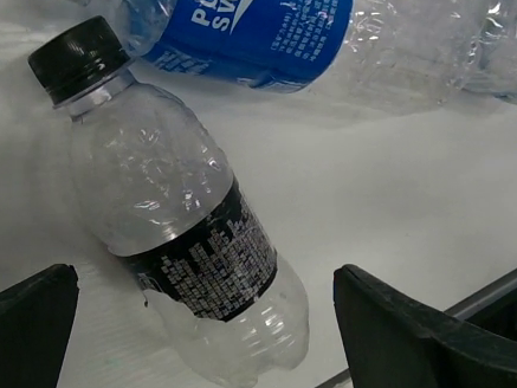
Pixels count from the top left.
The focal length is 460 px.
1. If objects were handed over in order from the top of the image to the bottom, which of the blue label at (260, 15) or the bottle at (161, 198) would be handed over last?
the bottle
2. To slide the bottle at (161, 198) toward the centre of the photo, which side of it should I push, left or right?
left
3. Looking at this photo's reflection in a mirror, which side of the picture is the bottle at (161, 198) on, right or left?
right
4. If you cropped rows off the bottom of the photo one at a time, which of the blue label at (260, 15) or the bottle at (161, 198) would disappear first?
the bottle
